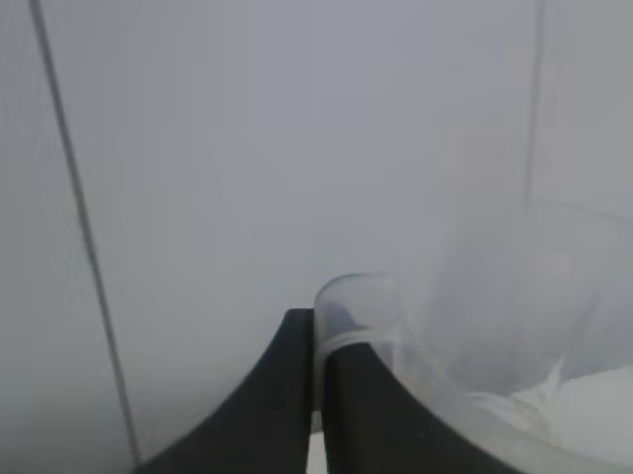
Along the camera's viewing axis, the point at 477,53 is 16.8 inches out.
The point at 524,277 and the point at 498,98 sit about 7.4 inches from each other.
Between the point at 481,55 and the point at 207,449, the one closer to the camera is the point at 207,449.
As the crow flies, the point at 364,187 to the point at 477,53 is 5.7 inches.
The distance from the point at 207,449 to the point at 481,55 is 16.8 inches.
